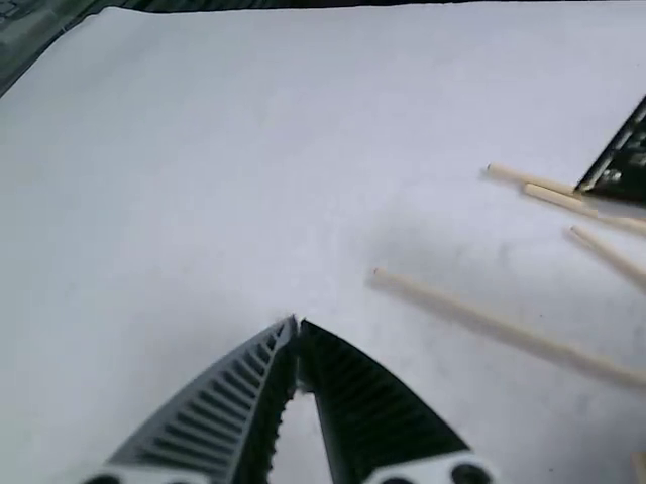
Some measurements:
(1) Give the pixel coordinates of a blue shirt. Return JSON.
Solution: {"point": null}
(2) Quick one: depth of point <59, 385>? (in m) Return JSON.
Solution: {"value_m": 0.210}
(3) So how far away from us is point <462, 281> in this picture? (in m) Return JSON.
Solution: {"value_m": 0.204}
